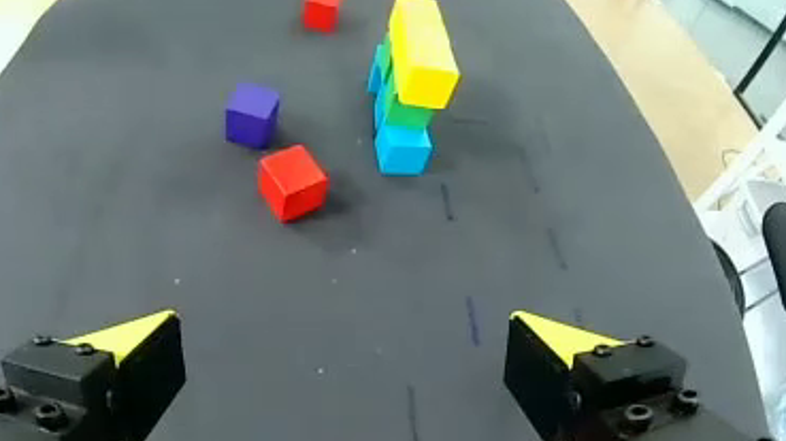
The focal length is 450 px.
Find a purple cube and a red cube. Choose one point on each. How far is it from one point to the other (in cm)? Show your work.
Purple cube: at (250, 118), depth ≈ 29.0 cm
Red cube: at (292, 182), depth ≈ 26.1 cm
Offset across the image ≈ 5.2 cm
Depth offset = 29.0 − 26.1 = 2.9 cm
Straight-line distance = √(offset across the image² + depth offset²) = √(5.2² + 2.9²) = 6.0 cm
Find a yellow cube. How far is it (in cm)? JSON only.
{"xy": [420, 47], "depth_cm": 27.4}
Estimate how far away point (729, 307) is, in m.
0.30
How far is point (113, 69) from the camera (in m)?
0.33
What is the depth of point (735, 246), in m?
1.09
